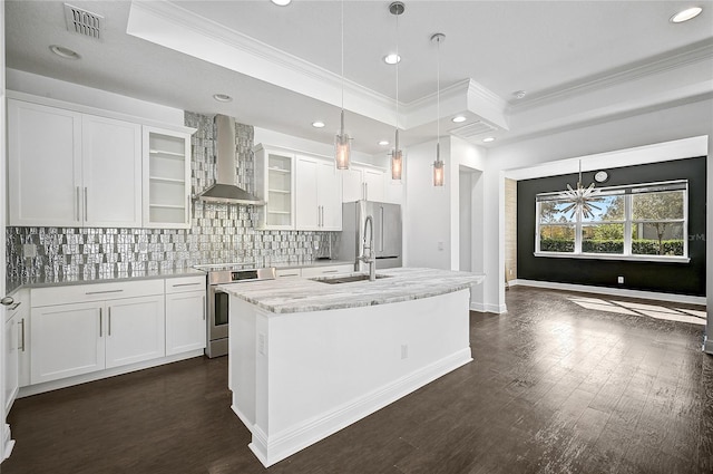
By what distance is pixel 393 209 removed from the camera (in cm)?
541

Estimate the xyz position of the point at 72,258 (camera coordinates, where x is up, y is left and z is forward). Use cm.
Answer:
(-21, 282, 330)

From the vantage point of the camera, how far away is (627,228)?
23.9 feet

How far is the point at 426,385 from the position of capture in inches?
113

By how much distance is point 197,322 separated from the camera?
3.49 m

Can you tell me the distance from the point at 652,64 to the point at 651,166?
439 cm

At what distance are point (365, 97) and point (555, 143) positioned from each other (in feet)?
9.57

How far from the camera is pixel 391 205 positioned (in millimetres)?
5371

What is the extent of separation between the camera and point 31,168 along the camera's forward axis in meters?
2.89

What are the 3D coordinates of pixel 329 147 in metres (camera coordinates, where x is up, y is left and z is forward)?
(1.49, 0.46, 5.53)

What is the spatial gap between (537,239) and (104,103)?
29.8ft

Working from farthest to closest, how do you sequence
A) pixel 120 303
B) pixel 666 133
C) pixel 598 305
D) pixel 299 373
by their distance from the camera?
pixel 598 305
pixel 666 133
pixel 120 303
pixel 299 373

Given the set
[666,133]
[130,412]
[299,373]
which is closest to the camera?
[299,373]

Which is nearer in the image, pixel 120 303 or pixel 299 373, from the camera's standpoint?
pixel 299 373

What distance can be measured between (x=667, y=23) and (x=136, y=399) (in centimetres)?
544

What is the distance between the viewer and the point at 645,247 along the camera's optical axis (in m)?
7.07

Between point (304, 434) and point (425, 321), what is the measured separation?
4.38 ft

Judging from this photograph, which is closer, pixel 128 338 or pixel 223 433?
pixel 223 433

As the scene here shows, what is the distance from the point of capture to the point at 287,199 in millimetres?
4711

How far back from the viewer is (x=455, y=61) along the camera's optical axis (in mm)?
3461

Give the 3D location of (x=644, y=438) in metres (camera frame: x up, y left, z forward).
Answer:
(-1.28, -1.83, 2.11)

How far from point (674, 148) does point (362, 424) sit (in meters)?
7.16

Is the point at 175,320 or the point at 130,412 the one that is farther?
the point at 175,320
